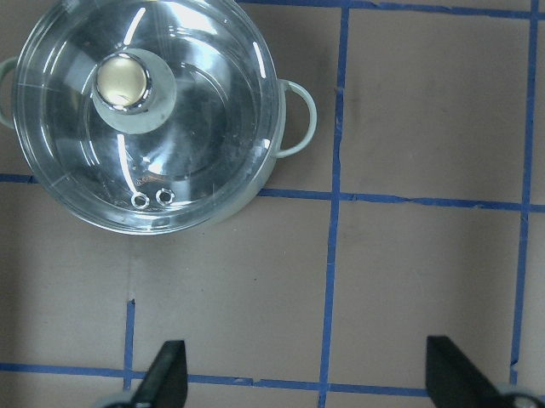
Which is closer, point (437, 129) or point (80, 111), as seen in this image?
point (80, 111)

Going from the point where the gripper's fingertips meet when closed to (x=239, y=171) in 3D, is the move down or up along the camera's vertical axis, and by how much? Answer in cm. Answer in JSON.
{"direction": "up", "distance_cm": 8.9}

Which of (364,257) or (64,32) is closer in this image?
(64,32)

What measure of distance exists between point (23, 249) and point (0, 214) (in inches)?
2.05

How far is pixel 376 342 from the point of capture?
48.9 cm

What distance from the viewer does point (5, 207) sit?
49.0 cm

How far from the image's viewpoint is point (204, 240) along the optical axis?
1.603 ft

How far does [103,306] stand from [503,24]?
60.5 cm

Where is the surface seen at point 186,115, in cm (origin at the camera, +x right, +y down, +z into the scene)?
(-9.1, -9.5, 41.3)

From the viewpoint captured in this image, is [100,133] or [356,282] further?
[356,282]

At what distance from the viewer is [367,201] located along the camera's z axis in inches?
19.19

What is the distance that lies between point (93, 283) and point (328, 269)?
29.1 cm

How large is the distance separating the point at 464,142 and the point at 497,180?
63 millimetres

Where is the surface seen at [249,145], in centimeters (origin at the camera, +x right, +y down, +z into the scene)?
(-2.3, -5.7, 37.5)

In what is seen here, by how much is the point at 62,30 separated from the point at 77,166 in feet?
0.412

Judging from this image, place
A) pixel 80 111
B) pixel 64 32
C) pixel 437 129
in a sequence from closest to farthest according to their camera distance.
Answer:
pixel 64 32
pixel 80 111
pixel 437 129

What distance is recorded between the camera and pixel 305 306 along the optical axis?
0.489 metres

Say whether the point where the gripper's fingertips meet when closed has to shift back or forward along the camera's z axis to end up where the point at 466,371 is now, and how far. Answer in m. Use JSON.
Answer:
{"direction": "back", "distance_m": 0.042}

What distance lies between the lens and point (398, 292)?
488 mm

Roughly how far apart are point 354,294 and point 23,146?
38.7 centimetres

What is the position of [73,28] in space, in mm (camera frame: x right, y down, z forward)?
(-187, -166, 369)

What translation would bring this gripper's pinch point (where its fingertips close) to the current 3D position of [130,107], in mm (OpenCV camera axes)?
(-120, -132, 137)

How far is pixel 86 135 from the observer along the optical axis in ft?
1.302

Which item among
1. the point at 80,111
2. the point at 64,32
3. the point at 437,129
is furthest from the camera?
the point at 437,129

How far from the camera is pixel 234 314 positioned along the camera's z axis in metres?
0.489

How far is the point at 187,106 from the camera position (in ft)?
1.356

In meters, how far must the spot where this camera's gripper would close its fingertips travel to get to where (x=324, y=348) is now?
0.353
